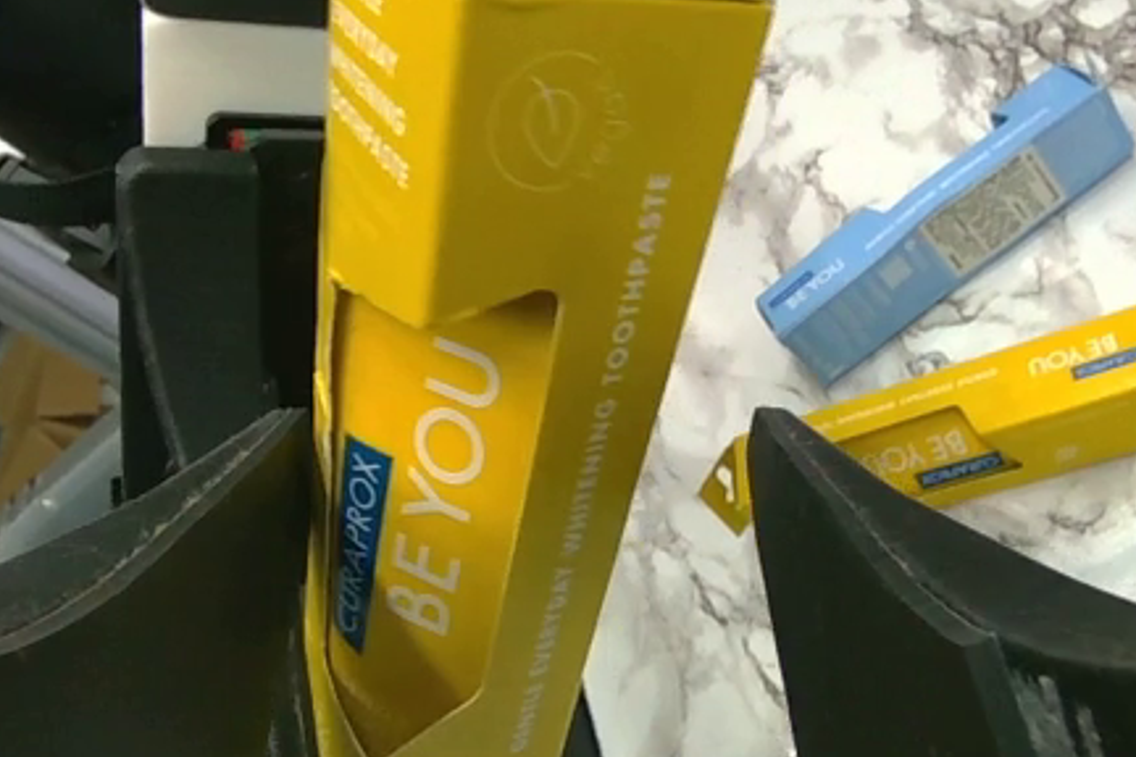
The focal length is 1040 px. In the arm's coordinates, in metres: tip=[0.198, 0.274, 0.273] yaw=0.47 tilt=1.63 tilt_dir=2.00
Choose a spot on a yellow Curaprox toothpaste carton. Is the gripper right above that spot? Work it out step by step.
Yellow Curaprox toothpaste carton: at (1082, 395)
Where the gripper would land: (530, 431)
Gap right in the picture ≈ 0.055 m
Gap up in the picture ≈ 0.121 m
Picture right, in the arm's axes = (cos(yaw), sin(yaw)) = (cos(0.47), sin(0.47)) = (0.892, 0.453)
Picture up, in the arm's axes = (-sin(yaw), cos(yaw)) = (-0.453, 0.892)
Move = gap right · picture right + gap up · picture up = 0.055 · (0.892, 0.453) + 0.121 · (-0.453, 0.892) = (-0.006, 0.133) m
Goal = tip + move = (0.198, 0.274) + (-0.006, 0.133) = (0.192, 0.407) m
Distance to move = √((-0.006)² + 0.133²) = 0.133 m
Lined up (within 0.02 m)? 0.133 ≥ 0.02, so no
